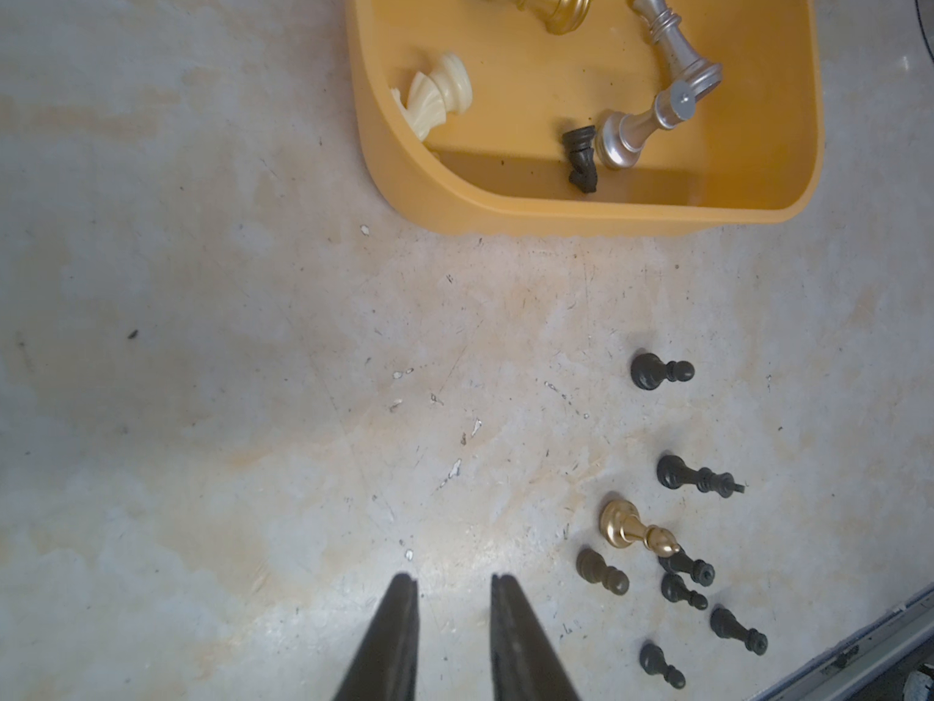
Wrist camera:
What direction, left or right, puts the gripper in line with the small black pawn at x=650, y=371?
right
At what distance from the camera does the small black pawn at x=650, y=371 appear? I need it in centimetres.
23.8 cm
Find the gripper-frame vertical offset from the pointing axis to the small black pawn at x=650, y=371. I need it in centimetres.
2.9 cm down
